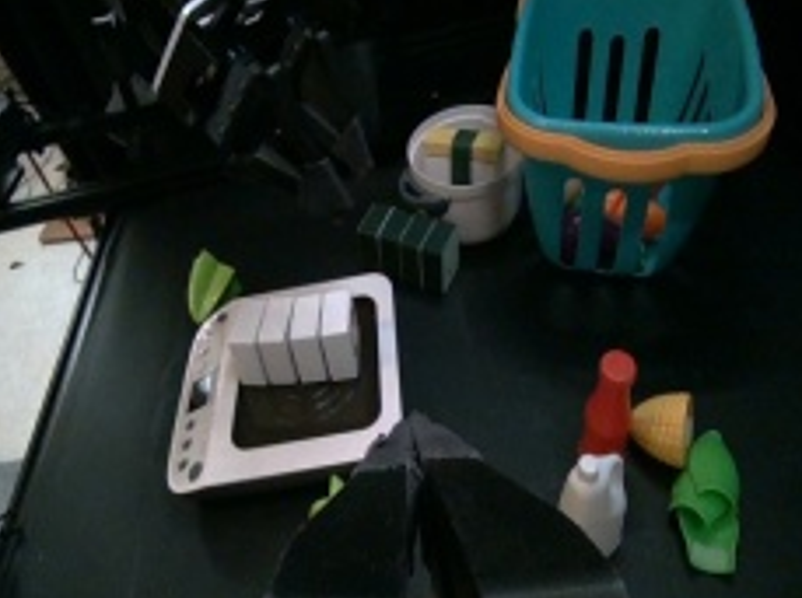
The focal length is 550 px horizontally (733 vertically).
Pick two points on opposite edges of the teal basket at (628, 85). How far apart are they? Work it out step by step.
Actual size ≈ 18.1 cm
Edges: (516, 146), (763, 81)
Size in pixels = √((763 − 516)² + (146 − 81)²) = 255 px
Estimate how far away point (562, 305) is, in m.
0.51
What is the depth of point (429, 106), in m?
0.71
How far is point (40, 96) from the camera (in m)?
0.99
